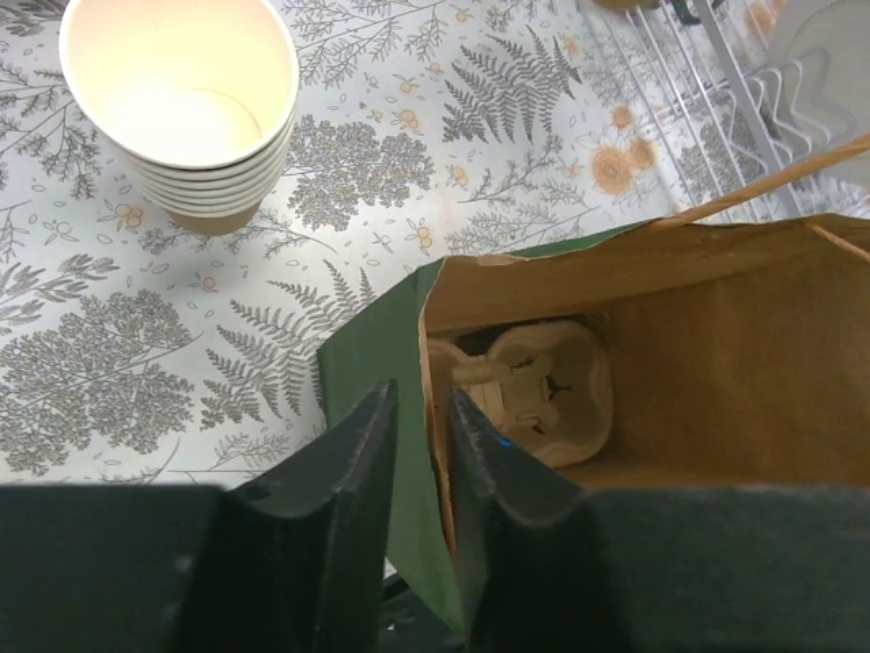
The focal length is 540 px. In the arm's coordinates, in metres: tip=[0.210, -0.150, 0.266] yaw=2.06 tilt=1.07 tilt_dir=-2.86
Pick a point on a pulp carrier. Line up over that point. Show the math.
Pulp carrier: pixel (537, 388)
Spot straight below the gripper: (301, 405)
Gap right in the picture ≈ 0.169 m
Gap up in the picture ≈ 0.013 m
Picture right, in the arm's axes = (cos(yaw), sin(yaw)) = (cos(2.06), sin(2.06)) = (-0.470, 0.883)
Picture up, in the arm's axes = (-sin(yaw), cos(yaw)) = (-0.883, -0.470)
Move = gap right × picture right + gap up × picture up = 0.169 × (-0.470, 0.883) + 0.013 × (-0.883, -0.470) = (-0.091, 0.143) m
Goal = tip + move = (0.210, -0.150) + (-0.091, 0.143) = (0.119, -0.007) m
Length of the move = √((-0.091)² + 0.143²) = 0.169 m
Lined up before the move (within 0.02 m)? 0.169 ≥ 0.02, so no
